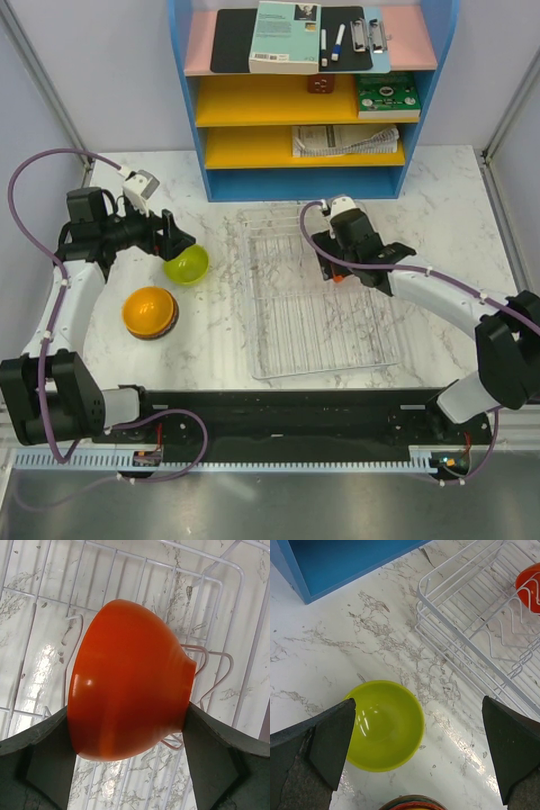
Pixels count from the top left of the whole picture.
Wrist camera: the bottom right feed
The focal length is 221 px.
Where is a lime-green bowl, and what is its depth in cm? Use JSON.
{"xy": [384, 726], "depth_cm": 31.7}
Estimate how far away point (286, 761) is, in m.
0.074
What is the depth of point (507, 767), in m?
0.106
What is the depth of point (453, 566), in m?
0.441
